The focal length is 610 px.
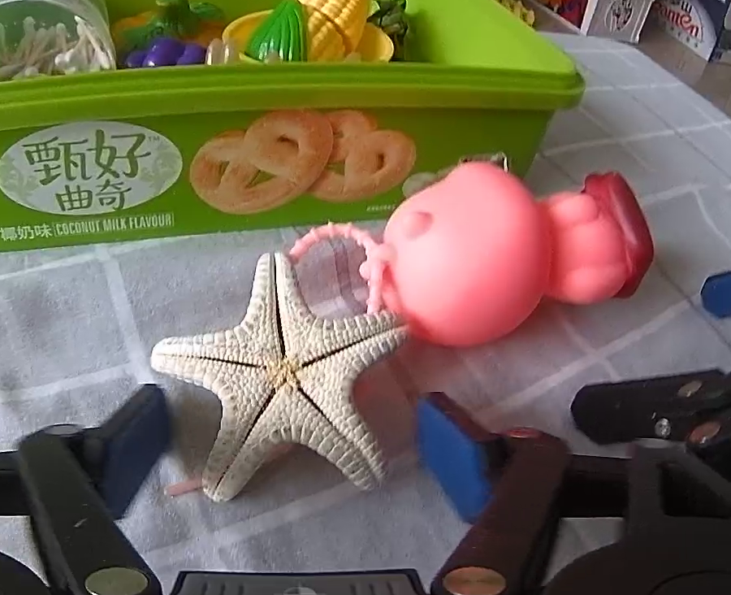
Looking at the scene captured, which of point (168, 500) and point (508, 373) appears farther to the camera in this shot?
point (508, 373)

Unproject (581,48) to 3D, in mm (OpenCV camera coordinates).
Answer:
(174, -192, 430)

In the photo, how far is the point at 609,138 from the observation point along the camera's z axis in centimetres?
32.0

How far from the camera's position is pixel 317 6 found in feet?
0.821

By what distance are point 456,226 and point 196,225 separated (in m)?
0.091

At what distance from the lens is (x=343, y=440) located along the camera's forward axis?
0.468 feet

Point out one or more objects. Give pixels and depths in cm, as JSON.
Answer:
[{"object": "green box", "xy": [90, 138], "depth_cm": 16.1}, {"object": "pink doll", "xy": [472, 256], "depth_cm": 16.0}, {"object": "starfish", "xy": [281, 374], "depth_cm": 14.7}]

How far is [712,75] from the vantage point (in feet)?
4.953

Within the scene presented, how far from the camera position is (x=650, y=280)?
23.5cm

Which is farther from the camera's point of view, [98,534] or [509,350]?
[509,350]

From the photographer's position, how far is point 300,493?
0.149m

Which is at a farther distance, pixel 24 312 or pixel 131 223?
pixel 131 223

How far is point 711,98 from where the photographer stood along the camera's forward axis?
1394 mm

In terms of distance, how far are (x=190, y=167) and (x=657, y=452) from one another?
153 mm

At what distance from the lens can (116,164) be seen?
17.1cm

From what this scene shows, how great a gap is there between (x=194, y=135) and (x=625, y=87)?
33.7cm

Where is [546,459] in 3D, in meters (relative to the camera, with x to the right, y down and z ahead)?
(0.030, 0.027, 0.095)

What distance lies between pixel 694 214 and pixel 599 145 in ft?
0.214
